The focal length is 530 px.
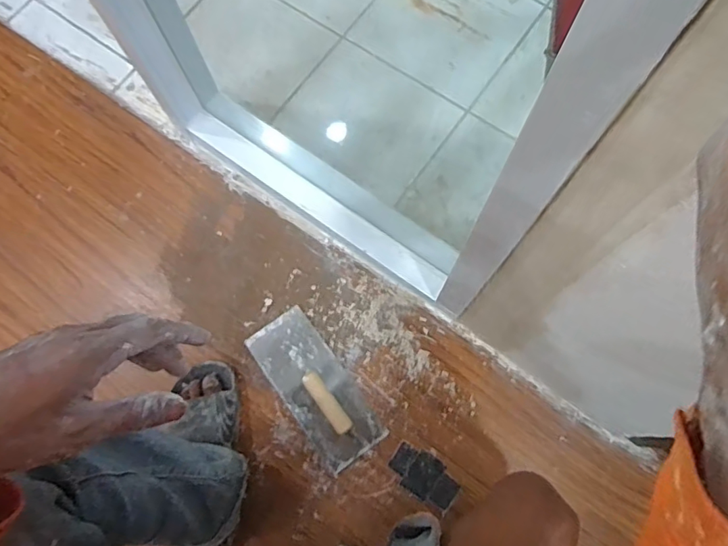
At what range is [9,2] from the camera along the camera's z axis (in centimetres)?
113.0

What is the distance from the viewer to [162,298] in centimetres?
94.3

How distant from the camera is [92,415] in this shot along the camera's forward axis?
1.039 feet

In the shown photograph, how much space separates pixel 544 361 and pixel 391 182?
420 millimetres

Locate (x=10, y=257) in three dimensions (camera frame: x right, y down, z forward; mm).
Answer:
(-641, -29, 962)

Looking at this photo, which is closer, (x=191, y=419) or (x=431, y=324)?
(x=191, y=419)

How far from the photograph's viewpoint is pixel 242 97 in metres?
1.07

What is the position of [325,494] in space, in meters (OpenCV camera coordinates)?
(-0.061, 0.352, 0.842)

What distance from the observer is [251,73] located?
3.527 feet

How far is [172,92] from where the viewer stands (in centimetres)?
93.5

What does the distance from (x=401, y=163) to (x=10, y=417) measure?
0.82 meters

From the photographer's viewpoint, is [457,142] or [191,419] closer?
[191,419]

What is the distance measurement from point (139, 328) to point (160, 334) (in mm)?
14

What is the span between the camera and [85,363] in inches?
12.36

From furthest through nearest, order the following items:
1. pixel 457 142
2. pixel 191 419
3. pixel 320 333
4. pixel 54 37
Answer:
1. pixel 54 37
2. pixel 457 142
3. pixel 320 333
4. pixel 191 419

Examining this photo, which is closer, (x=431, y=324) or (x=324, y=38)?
(x=431, y=324)

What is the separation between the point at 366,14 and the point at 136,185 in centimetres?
58.0

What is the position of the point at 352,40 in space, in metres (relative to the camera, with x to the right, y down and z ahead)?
(-0.023, -0.472, 1.079)

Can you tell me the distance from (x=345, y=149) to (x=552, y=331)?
19.76 inches

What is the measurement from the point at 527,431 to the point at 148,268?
2.352 feet

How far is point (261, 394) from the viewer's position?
0.89 m

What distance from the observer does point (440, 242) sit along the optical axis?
0.94m

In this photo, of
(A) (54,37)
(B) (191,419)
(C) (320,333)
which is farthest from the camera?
(A) (54,37)
